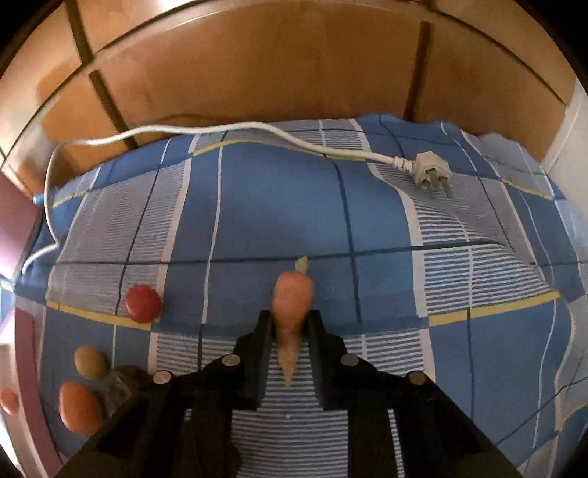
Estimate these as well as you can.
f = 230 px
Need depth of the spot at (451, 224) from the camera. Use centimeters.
11.9 cm.
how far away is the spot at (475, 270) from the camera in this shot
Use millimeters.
110 mm.
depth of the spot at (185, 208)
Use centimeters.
16.9 cm.
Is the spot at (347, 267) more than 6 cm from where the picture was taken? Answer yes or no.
Yes.
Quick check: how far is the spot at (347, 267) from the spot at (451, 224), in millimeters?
77 mm.
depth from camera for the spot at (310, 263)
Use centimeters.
14.1 cm.
